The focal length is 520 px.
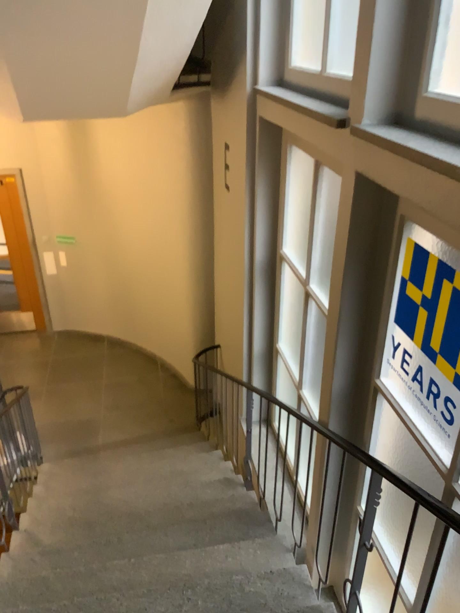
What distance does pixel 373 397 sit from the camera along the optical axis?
2506 millimetres

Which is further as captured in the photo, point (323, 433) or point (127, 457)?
point (127, 457)

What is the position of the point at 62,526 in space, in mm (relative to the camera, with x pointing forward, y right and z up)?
(3402, -1101, -1499)

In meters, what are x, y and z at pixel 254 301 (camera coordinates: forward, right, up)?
(4.38, 0.21, -0.02)

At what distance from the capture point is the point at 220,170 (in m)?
4.44

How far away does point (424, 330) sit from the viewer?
198 centimetres

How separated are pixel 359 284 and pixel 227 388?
7.66ft

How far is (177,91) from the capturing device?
13.5ft

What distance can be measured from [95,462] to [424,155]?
416cm

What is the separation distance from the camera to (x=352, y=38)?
8.16ft

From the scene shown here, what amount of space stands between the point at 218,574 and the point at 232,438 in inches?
68.0

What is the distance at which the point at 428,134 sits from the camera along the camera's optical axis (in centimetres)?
177

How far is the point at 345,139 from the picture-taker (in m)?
2.18

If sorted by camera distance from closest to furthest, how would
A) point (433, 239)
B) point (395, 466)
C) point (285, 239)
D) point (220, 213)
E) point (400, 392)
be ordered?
point (433, 239) < point (400, 392) < point (395, 466) < point (285, 239) < point (220, 213)

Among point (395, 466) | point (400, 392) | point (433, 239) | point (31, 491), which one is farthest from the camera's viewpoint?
point (31, 491)

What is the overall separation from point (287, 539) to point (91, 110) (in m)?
3.29

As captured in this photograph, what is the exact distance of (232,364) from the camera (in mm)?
4969

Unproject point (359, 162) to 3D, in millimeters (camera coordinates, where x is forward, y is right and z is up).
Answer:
(2043, 517, 543)

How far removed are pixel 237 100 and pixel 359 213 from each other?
2.04 m

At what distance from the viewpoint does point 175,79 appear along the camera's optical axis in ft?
12.5

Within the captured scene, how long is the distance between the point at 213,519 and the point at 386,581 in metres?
1.17

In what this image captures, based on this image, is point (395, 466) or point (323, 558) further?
point (323, 558)

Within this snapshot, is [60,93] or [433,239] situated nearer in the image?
[433,239]
